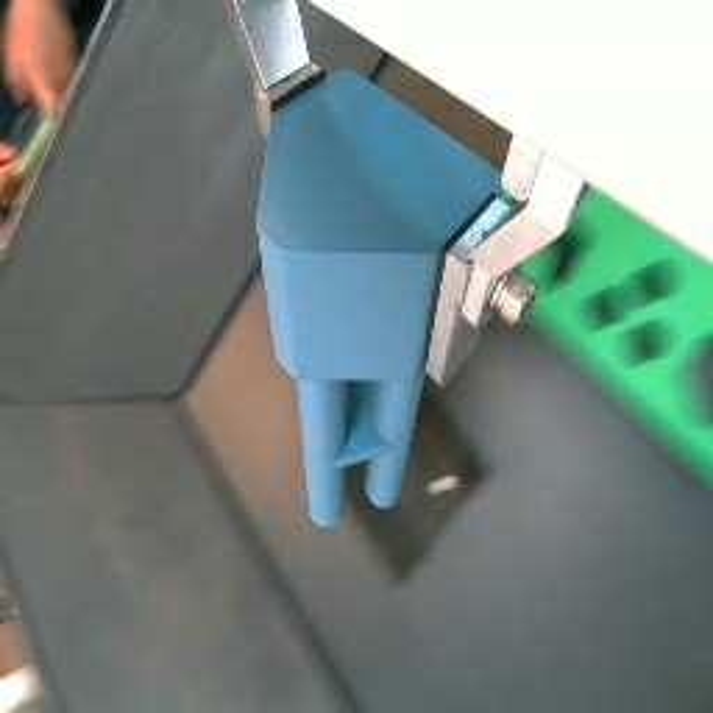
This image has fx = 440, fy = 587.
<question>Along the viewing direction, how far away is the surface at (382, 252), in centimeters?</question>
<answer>11.3</answer>
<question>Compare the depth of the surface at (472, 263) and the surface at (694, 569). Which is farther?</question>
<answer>surface at (694, 569)</answer>
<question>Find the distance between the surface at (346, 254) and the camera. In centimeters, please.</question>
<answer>11.4</answer>
